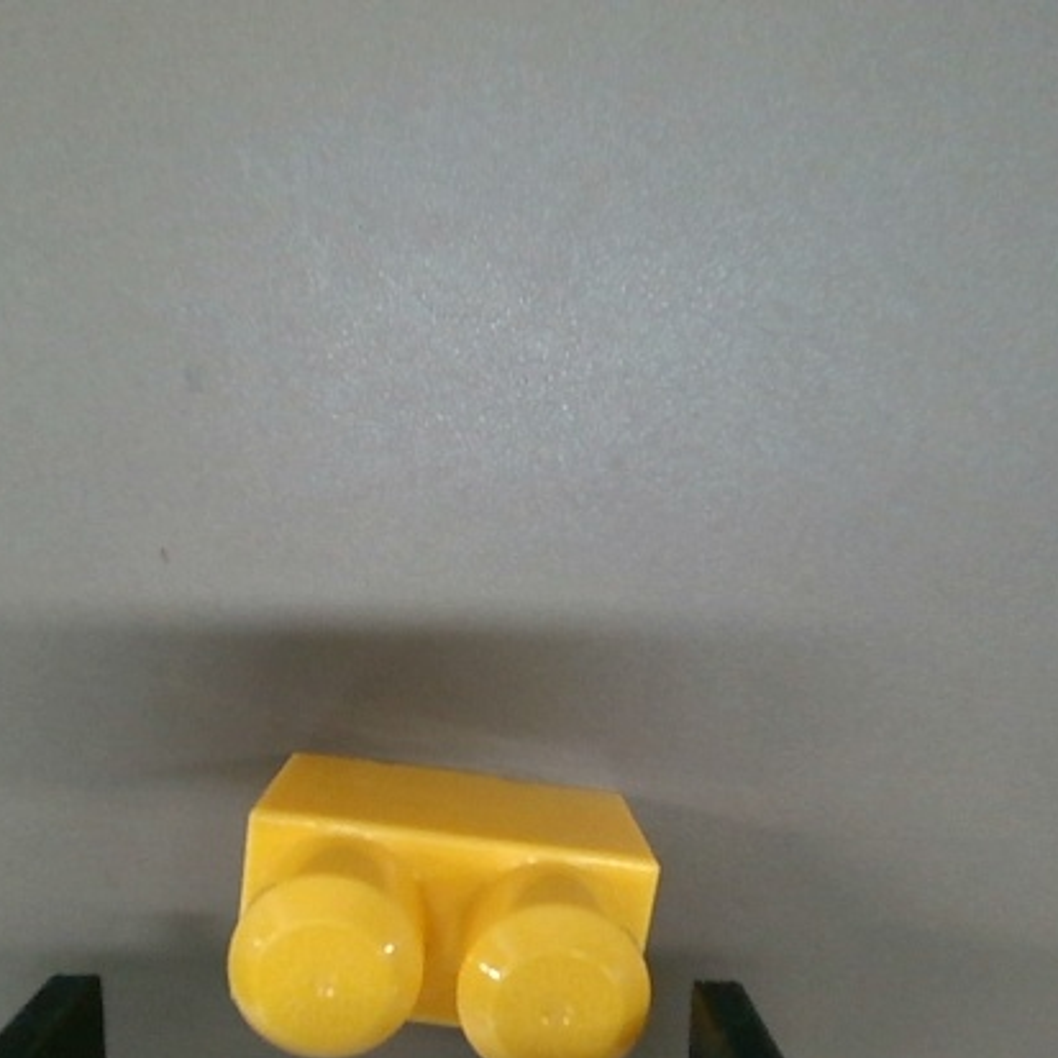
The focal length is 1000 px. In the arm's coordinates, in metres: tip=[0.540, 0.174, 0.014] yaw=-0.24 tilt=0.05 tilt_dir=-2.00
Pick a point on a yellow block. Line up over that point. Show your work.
Yellow block: at (444, 923)
Where the gripper would land: (410, 940)
Offset right in the image ~ 0.008 m
Offset up in the image ~ 0.019 m
Image right, in the arm's axes = (cos(yaw), sin(yaw)) = (cos(-0.24), sin(-0.24)) = (0.971, -0.238)
Image up, in the arm's axes = (-sin(yaw), cos(yaw)) = (0.238, 0.971)
Move = offset right * image right + offset up * image up = 0.008 * (0.971, -0.238) + 0.019 * (0.238, 0.971) = (0.012, 0.017) m
Goal = tip + move = (0.540, 0.174) + (0.012, 0.017) = (0.552, 0.191) m
Length of the move = sqrt(0.012**2 + 0.017**2) = 0.021 m
Lined up before moving (within 0.02 m)? 0.021 >= 0.02, so no
